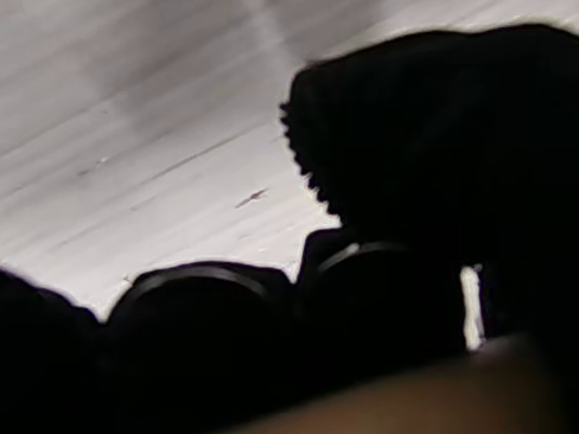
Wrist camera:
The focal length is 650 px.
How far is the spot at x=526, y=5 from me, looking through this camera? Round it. The camera is 12 centimetres from the spot at x=526, y=5.
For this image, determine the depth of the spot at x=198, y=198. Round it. Roughly 14 centimetres.
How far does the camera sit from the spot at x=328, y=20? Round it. 12 centimetres, roughly.
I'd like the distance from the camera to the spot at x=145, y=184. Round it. That's 13 centimetres.
